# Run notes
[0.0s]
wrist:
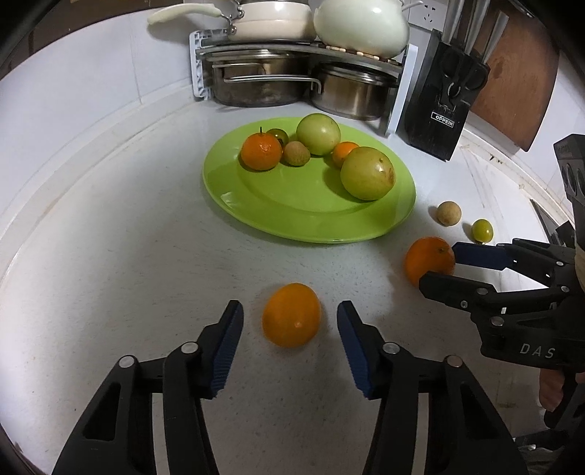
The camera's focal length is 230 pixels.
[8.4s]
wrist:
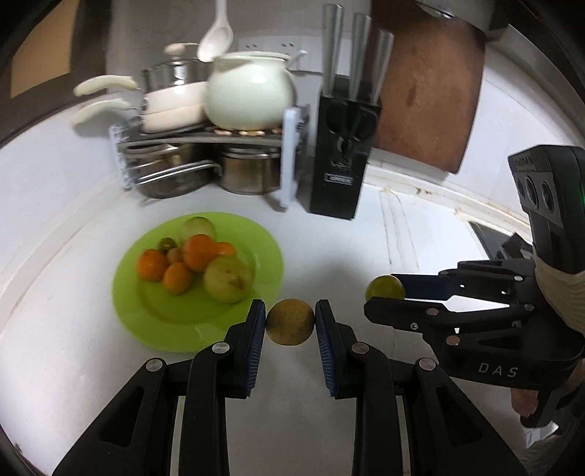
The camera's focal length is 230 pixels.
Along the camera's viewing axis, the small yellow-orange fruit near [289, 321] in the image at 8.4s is 4.6 inches out.
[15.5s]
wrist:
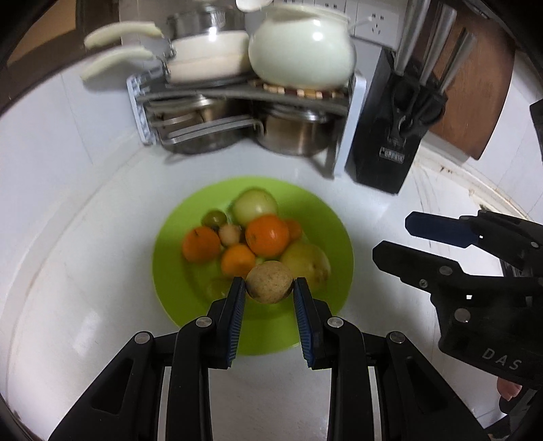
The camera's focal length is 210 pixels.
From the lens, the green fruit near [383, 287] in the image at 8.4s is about 5.7 inches away.
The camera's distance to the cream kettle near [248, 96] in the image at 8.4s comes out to 10.2 inches.
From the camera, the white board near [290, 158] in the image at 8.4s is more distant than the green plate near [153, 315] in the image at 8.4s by 3.9 inches.
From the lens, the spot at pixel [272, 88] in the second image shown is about 10.3 inches away.
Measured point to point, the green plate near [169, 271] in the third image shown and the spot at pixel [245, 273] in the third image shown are 3.2 inches apart.
